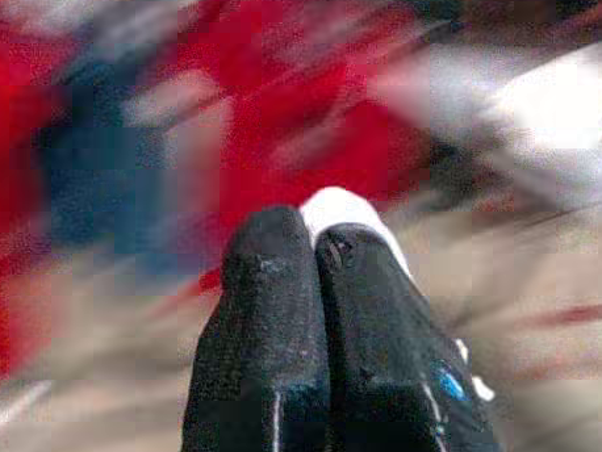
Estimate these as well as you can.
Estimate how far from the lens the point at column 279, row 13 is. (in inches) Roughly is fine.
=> 32 in
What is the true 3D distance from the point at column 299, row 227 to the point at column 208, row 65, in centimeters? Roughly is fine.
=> 81 cm
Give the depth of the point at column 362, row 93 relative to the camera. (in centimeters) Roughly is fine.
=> 85 cm
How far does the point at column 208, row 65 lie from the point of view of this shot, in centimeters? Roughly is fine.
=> 83 cm
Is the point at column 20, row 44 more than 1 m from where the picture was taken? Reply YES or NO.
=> NO
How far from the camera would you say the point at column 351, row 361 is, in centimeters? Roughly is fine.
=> 6 cm
